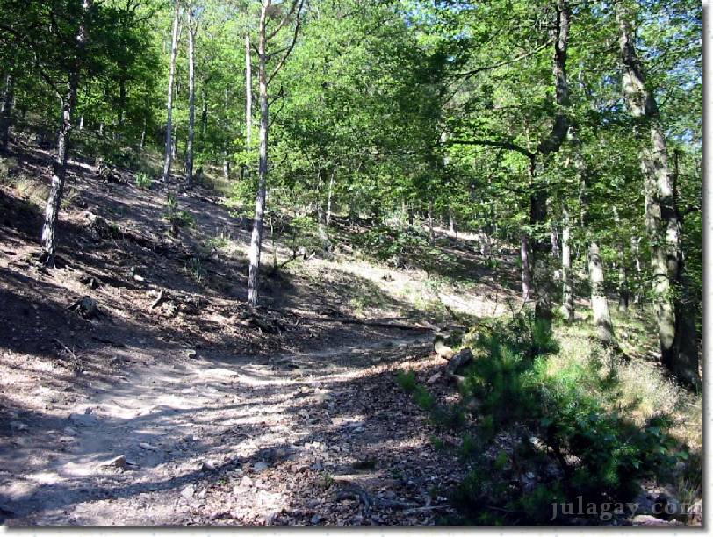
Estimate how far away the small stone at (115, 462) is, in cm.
521.5
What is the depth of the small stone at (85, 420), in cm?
638.3
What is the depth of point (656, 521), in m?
3.350
